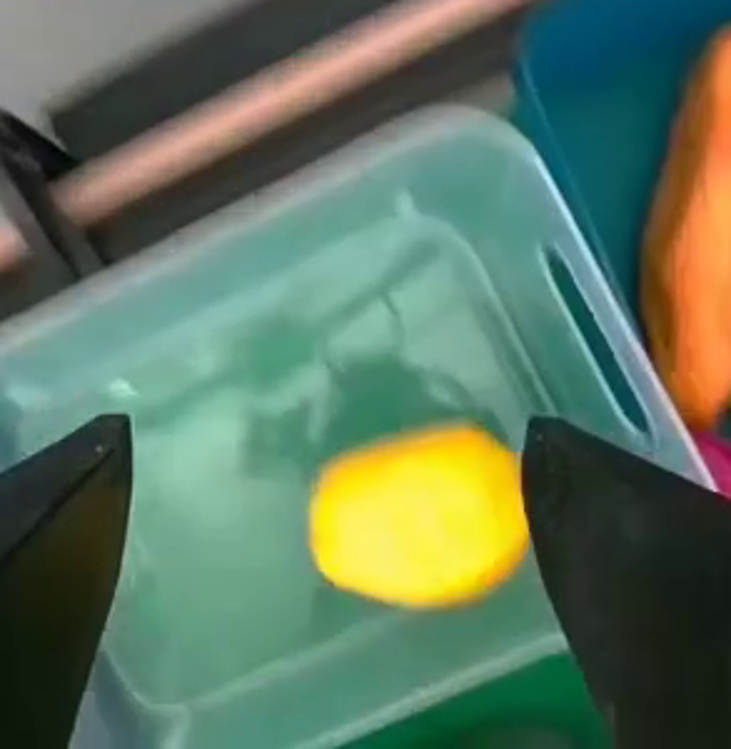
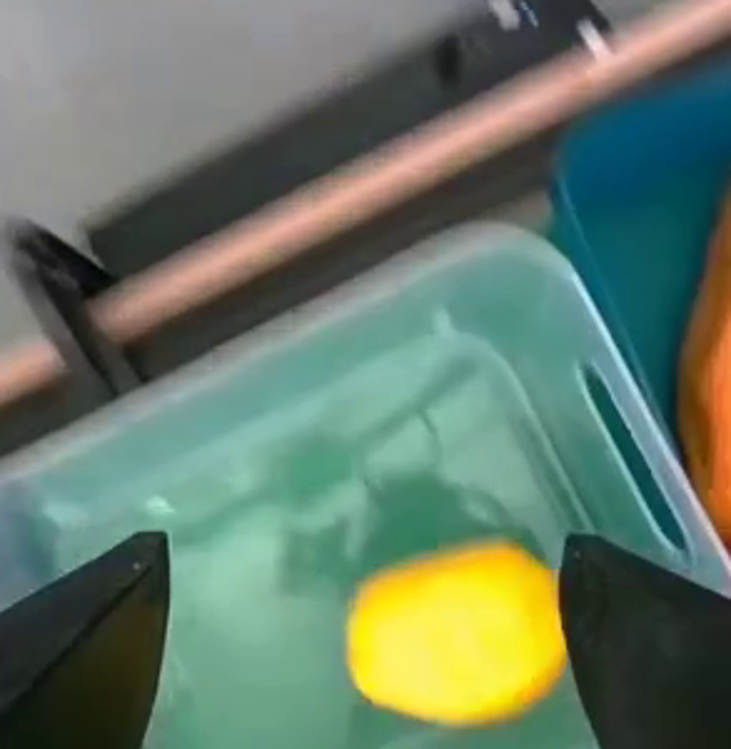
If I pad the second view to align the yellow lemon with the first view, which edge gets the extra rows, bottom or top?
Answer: Bottom
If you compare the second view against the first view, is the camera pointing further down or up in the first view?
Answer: Down
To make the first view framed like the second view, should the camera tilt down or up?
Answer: Up
